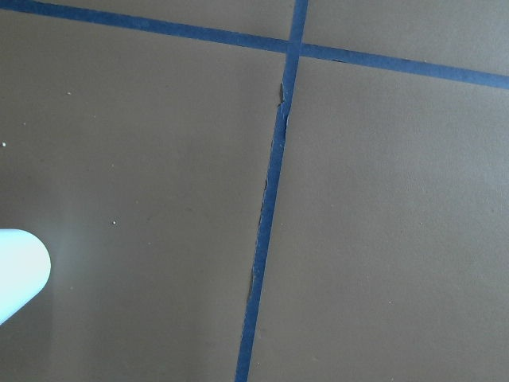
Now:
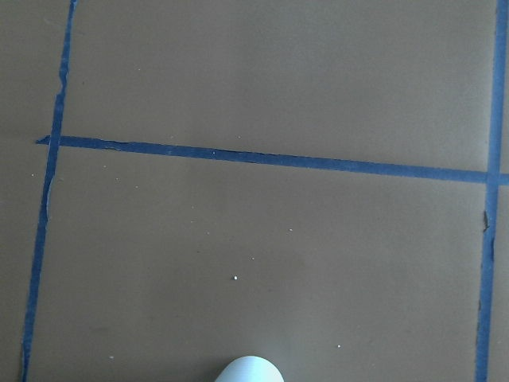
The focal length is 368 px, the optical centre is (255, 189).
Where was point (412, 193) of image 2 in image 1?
[205, 59]
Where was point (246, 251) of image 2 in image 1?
[18, 113]
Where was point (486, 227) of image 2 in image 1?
[281, 101]
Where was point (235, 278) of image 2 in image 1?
[3, 144]
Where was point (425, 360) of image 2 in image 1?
[205, 240]
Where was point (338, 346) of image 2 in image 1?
[113, 223]
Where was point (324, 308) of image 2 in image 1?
[101, 181]
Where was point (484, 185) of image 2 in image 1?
[284, 54]
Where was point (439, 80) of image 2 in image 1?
out of view
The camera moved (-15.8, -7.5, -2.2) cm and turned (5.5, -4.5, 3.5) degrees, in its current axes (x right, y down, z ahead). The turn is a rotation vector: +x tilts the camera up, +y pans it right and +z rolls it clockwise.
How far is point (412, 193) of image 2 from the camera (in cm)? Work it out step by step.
Same point in image 1: (205, 59)
Lens distortion: small
Without the rotation = (205, 59) rotated by (-5.5, 4.5, -3.5) degrees = (229, 101)
Parallax in x = 229 - 412 = -183 px
Pixels from centre = 229 - 255 = -26 px
Depth = (focal length · move right - pixels from centre · move ahead) / parallax = (368 · (-15.8) - (-26) · (-2.2)) / (-183) = (-5814.4 - 57.2) / (-183) = -5871.6 / (-183) = 32.1 cm
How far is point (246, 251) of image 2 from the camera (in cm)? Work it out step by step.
Same point in image 1: (18, 113)
Lens distortion: small
Without the rotation = (18, 113) rotated by (-5.5, 4.5, -3.5) degrees = (57, 165)
Parallax in x = 57 - 246 = -189 px
Pixels from centre = 57 - 255 = -198 px
Depth = (focal length · move right - pixels from centre · move ahead) / parallax = (368 · (-15.8) - (-198) · (-2.2)) / (-189) = (-5814.4 - 435.6) / (-189) = -6250 / (-189) = 33.1 cm
